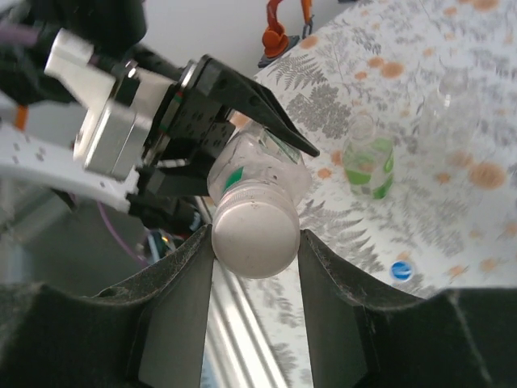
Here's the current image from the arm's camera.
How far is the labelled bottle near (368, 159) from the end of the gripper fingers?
10.9 inches.
